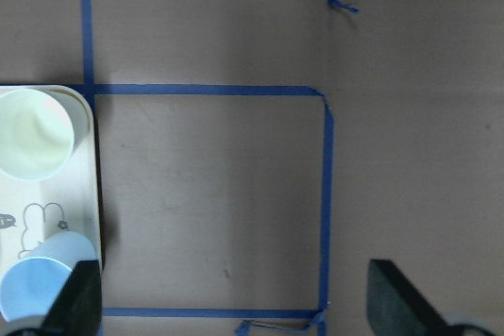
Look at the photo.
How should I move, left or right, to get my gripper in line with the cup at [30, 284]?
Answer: Left.
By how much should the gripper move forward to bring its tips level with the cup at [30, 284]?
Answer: 24.4 cm.
